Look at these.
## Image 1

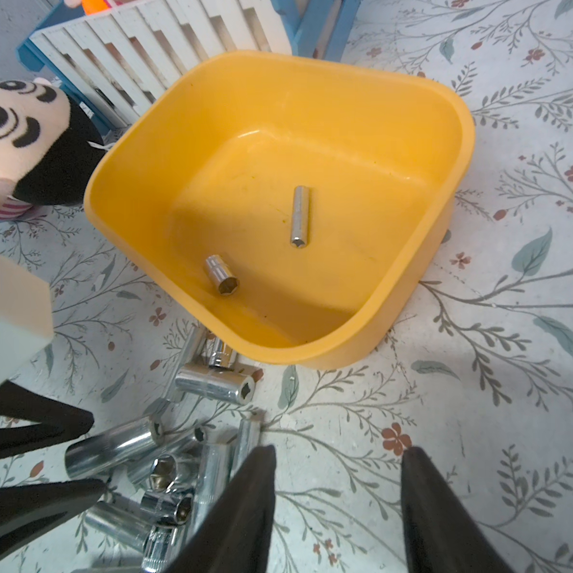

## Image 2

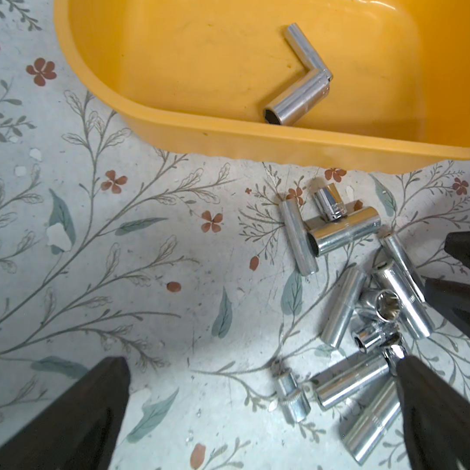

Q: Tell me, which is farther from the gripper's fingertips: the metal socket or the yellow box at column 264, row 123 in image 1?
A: The yellow box
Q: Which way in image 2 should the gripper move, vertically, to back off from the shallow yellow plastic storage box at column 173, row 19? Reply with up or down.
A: Down
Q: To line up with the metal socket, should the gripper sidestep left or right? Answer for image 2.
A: Right
